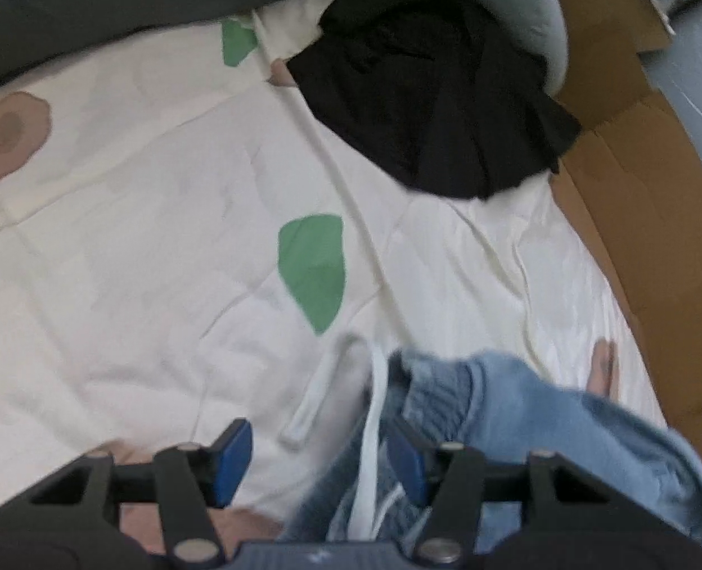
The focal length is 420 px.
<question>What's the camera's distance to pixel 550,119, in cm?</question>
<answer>Its depth is about 33.1 centimeters.</answer>
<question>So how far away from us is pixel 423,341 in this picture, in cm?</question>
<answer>Looks like 29.1 centimeters.</answer>
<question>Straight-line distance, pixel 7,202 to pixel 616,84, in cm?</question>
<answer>Just about 64.3 centimeters.</answer>
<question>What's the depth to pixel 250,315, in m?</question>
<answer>0.235 meters or so.</answer>
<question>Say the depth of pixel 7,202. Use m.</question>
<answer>Roughly 0.163 meters from the viewpoint.</answer>
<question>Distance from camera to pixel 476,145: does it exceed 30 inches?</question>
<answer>no</answer>
